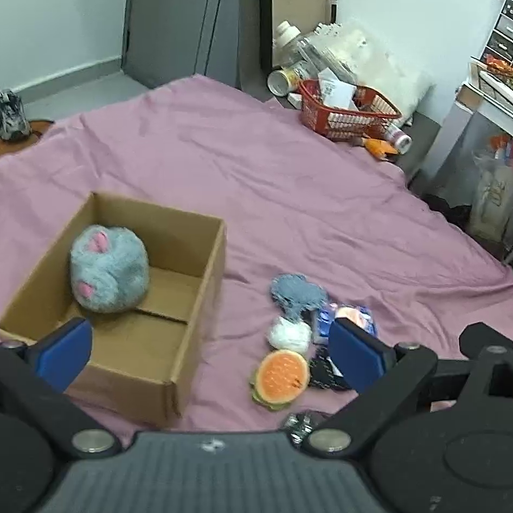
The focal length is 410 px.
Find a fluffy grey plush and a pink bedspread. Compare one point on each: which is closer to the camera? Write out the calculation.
Fluffy grey plush: pixel (108, 269), depth: about 37.5 cm
Pink bedspread: pixel (325, 201), depth: about 59.8 cm
Depths: 37.5 < 59.8
Answer: fluffy grey plush
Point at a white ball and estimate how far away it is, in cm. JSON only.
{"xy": [288, 334], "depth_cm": 38.6}
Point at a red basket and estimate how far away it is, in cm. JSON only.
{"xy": [347, 114], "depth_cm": 71.7}
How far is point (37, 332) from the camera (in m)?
0.347
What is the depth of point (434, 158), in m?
0.741
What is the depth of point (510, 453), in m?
0.045
